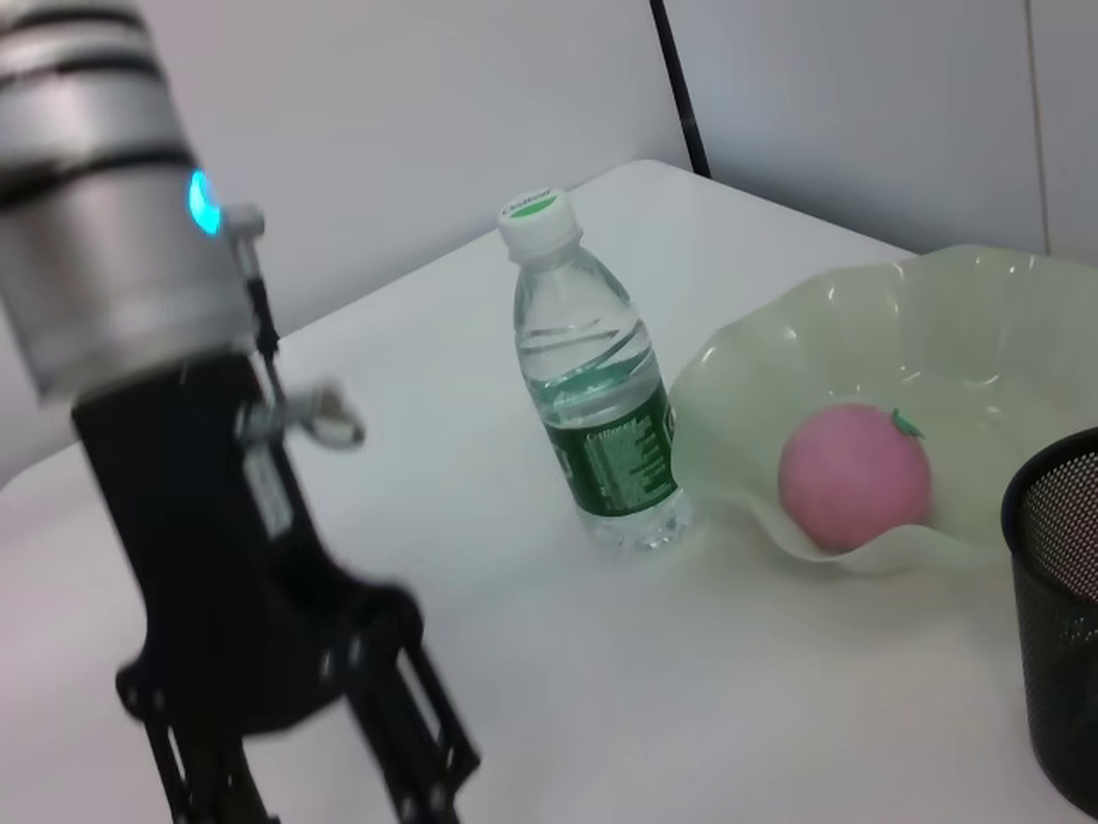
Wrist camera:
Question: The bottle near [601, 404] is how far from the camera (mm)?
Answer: 454mm

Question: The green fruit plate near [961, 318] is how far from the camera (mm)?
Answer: 519mm

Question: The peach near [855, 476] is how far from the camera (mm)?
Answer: 422mm

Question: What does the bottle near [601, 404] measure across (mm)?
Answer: 58mm

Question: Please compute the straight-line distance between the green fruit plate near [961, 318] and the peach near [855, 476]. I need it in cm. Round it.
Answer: 14cm

